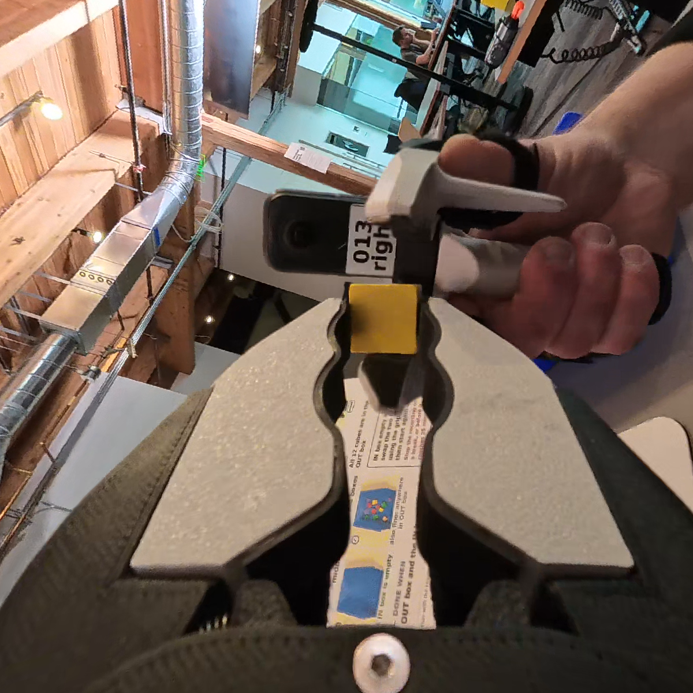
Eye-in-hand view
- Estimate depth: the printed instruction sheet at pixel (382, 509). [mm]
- 355 mm, roughly.
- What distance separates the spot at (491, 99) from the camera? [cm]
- Depth: 377.6 cm.
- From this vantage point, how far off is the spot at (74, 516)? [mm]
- Estimated at 72 mm.
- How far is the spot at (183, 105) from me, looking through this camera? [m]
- 4.053 m or so.
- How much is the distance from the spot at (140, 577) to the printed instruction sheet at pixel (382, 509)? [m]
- Looks like 0.311 m.
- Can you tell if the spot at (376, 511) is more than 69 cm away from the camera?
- no
